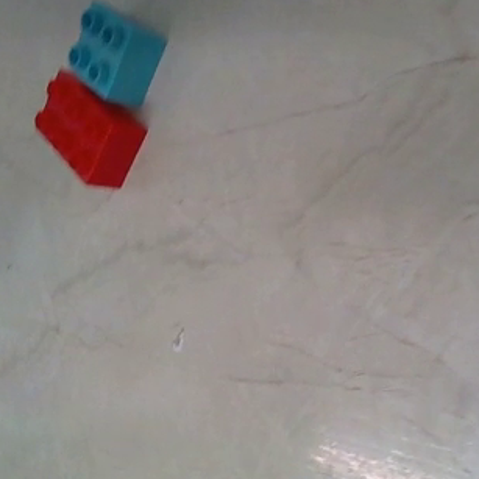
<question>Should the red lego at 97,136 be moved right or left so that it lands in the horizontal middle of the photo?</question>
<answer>Right.</answer>
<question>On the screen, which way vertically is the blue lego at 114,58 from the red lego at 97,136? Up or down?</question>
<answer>Up.</answer>
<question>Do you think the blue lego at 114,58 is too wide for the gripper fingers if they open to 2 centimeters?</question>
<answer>Yep.</answer>
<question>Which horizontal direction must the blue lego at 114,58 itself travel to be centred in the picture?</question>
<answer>Right.</answer>
